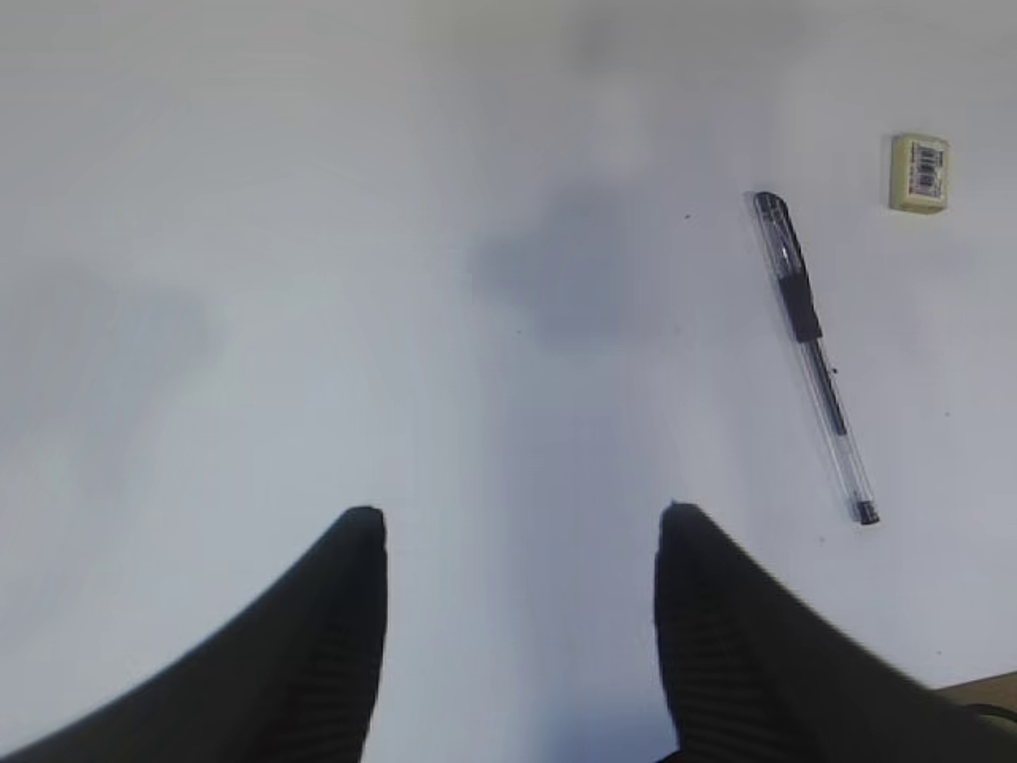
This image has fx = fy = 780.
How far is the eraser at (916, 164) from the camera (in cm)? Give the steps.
Real span ~ 3.5 cm
Endpoints: (915, 212), (918, 134)
Span in pixels = sqrt((918 - 915)**2 + (212 - 134)**2) = 78 px
Depth = focal length * real span / span in pixels = 780 * 3.5 / 78 = 35.0 cm
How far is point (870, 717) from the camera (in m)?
0.067
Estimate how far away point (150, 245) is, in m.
0.311
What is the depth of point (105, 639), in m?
0.296
